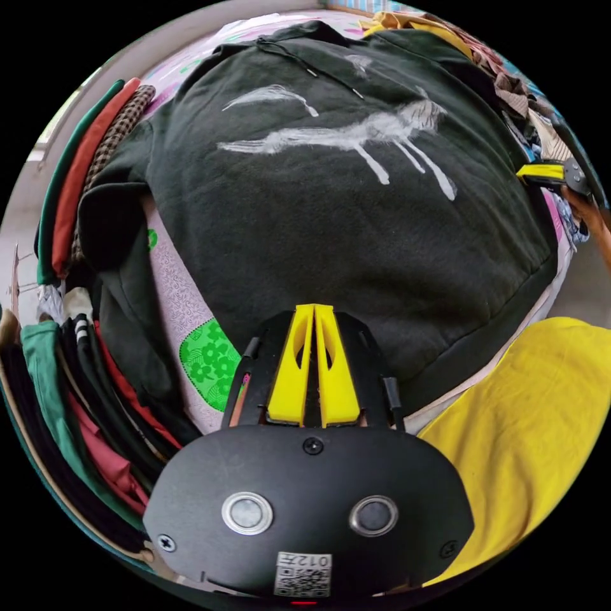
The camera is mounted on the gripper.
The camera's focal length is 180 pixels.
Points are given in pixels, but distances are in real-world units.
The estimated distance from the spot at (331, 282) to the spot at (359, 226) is 63 mm.
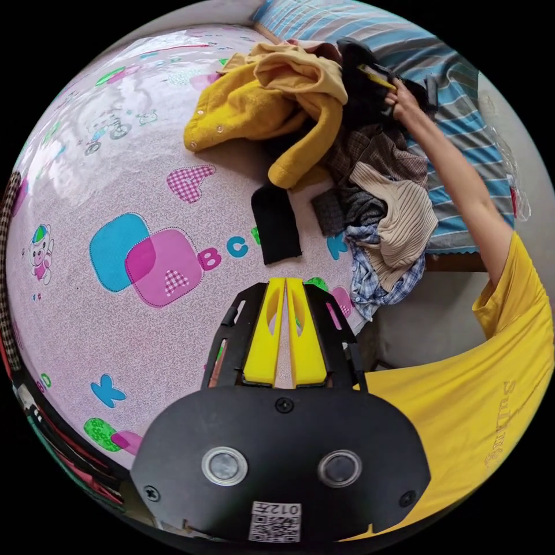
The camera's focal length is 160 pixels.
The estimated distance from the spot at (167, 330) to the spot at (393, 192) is 667 mm.
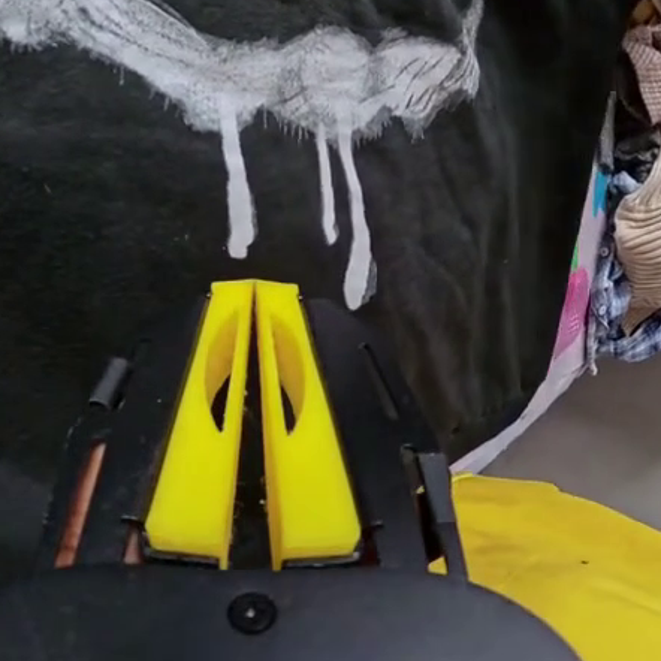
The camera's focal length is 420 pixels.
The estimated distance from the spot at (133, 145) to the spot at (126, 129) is 7 mm.
